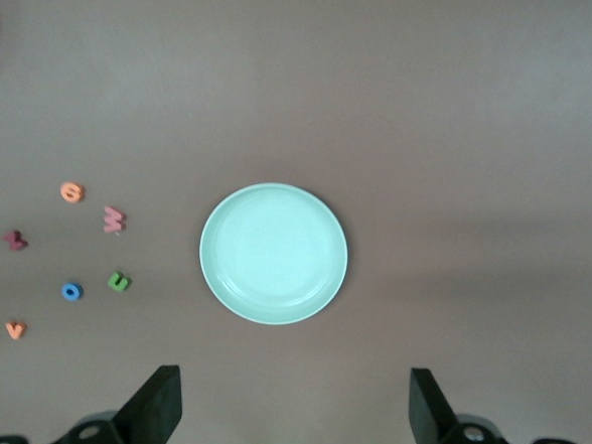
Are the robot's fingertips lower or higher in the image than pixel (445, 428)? higher
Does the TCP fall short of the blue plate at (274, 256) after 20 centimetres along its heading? yes
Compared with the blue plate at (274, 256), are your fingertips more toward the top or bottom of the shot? bottom
